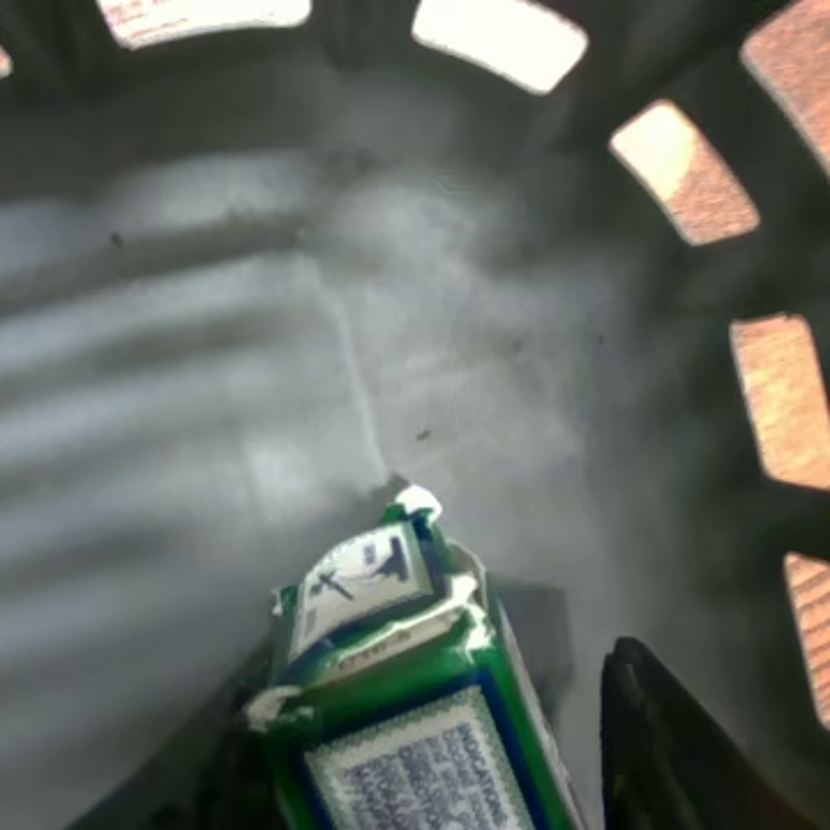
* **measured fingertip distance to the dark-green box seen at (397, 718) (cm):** 2.1
